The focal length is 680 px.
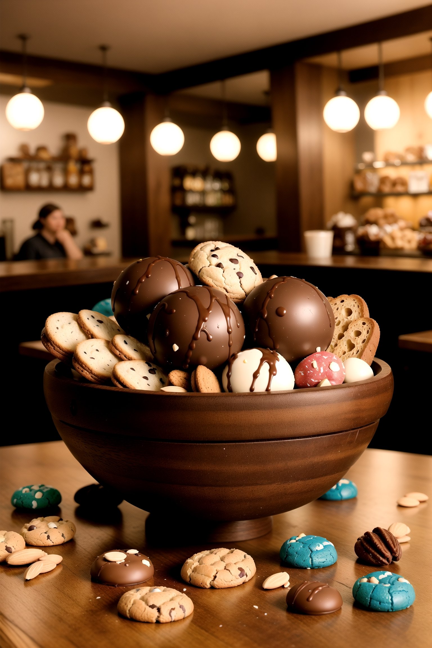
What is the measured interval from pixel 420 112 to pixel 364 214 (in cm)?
118

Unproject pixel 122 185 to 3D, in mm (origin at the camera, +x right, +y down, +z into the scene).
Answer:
(-1096, -1621, 7953)

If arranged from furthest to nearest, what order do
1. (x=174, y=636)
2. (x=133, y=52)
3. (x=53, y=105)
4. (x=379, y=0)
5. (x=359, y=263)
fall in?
1. (x=53, y=105)
2. (x=133, y=52)
3. (x=379, y=0)
4. (x=359, y=263)
5. (x=174, y=636)

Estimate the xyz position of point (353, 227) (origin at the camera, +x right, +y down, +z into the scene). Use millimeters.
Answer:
(1138, -802, 5652)

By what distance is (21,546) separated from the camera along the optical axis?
0.82 m

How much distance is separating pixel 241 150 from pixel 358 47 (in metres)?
4.22

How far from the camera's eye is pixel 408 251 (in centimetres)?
609

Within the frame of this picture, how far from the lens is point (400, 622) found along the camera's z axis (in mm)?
659

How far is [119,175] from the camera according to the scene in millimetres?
8164

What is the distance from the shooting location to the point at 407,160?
6.95m

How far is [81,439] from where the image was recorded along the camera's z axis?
31.4 inches

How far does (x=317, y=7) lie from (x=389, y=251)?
2.18 metres

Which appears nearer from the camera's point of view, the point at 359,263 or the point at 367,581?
the point at 367,581

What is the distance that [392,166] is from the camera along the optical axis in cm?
715

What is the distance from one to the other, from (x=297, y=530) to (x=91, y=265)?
2.99 metres

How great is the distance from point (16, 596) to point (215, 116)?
8993 mm

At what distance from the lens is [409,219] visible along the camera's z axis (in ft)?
23.8

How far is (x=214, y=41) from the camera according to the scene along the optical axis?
19.8 ft

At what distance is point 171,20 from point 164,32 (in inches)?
14.4

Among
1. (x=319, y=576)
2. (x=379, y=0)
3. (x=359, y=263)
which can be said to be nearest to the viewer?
(x=319, y=576)

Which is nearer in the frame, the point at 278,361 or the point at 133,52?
the point at 278,361

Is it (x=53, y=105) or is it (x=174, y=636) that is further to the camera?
(x=53, y=105)

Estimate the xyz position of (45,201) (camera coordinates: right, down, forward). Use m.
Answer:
(-1.97, -1.41, 7.86)
